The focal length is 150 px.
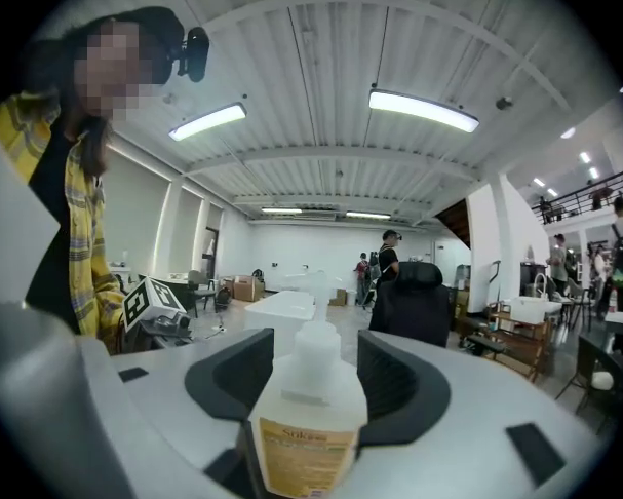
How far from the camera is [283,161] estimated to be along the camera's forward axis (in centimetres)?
270.4

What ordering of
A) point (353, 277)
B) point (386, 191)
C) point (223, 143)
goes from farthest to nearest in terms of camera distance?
point (353, 277) → point (386, 191) → point (223, 143)

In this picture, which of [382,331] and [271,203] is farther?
[271,203]

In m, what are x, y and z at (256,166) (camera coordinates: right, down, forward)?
(-1.136, -1.703, 2.889)

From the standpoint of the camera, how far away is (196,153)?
2.334 m

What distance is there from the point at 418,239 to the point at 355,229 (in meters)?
2.104

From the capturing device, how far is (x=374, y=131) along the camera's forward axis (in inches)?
70.56

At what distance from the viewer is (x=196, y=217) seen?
12.538ft

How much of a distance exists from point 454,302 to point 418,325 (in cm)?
279.6

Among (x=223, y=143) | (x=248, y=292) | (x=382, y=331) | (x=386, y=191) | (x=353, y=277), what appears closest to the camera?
(x=382, y=331)

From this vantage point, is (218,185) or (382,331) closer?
(382,331)

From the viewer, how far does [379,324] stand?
2.713ft

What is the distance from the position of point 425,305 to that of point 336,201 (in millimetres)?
3508

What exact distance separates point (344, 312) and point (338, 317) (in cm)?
48.3

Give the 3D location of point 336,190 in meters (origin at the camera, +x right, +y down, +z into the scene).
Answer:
(0.605, -1.462, 3.679)

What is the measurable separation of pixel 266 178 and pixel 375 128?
2.485 m

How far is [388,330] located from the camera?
0.783 meters

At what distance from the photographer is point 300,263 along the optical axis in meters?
5.144

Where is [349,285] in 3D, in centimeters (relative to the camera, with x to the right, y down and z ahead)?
(124.6, 119.4, 490.8)

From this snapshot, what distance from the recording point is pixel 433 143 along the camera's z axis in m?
1.682

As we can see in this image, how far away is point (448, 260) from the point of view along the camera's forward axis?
4082mm

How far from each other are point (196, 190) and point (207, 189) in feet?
1.268

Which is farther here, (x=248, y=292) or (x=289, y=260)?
(x=289, y=260)
